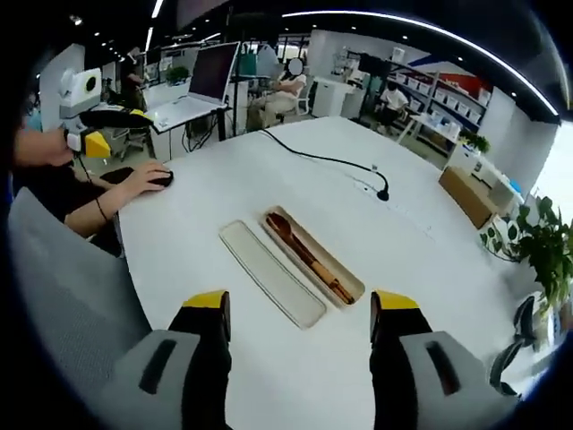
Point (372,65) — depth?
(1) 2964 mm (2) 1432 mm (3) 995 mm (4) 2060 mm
1
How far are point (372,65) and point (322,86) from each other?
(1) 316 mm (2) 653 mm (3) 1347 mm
3
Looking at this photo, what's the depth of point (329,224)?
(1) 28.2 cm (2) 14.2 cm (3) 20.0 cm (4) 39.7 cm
4
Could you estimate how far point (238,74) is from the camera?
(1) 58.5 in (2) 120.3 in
1
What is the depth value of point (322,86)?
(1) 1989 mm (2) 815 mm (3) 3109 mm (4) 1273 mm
3
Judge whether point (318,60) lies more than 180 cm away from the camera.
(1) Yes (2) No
1
